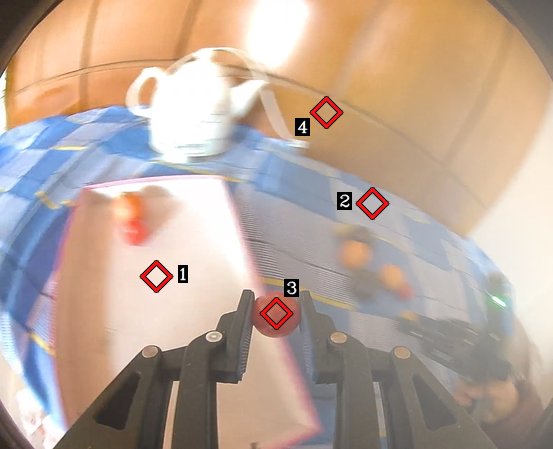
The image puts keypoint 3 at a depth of 10.1 centimetres.
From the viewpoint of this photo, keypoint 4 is 42.0 centimetres away.
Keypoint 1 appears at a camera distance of 18.0 centimetres.
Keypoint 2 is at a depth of 43.9 centimetres.
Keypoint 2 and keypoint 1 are 44.0 centimetres apart.
